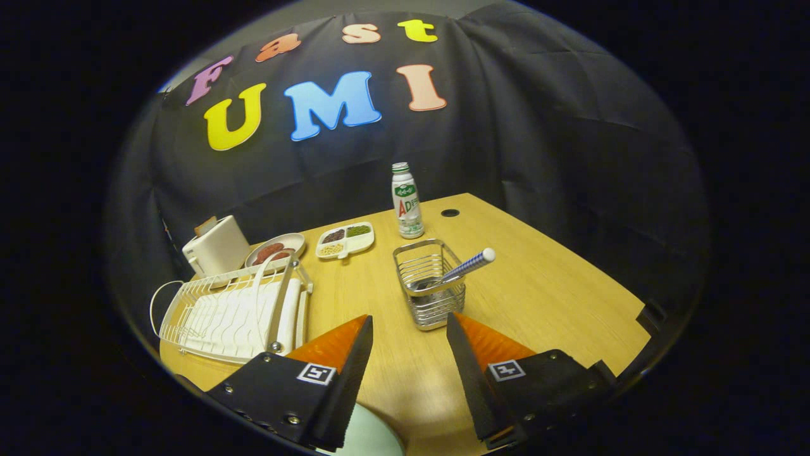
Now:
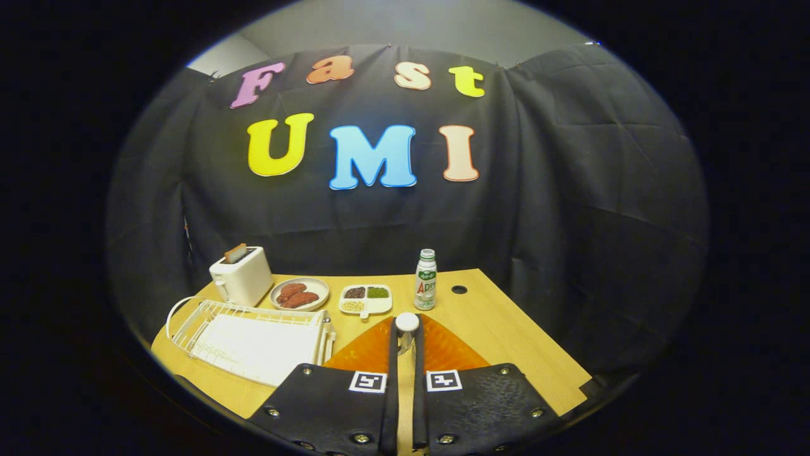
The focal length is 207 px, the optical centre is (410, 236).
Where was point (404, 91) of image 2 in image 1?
[354, 46]
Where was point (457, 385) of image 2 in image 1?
on the gripper
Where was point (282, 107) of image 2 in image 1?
[235, 88]
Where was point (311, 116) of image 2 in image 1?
[263, 85]
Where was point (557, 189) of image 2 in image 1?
[533, 108]
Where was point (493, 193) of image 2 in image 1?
[467, 119]
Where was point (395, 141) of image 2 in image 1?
[352, 85]
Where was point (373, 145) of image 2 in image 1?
[330, 93]
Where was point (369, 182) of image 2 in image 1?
[332, 126]
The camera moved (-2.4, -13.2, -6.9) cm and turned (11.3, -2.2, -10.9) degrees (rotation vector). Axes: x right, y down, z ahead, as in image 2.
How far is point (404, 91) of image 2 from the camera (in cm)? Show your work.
Match in image 1: (354, 46)
Lens distortion: too large to triangulate
Depth ≈ 73.2 cm
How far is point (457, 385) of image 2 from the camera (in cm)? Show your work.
Match in image 1: it moves with the camera, so can't triangulate
Depth ≈ 5.7 cm
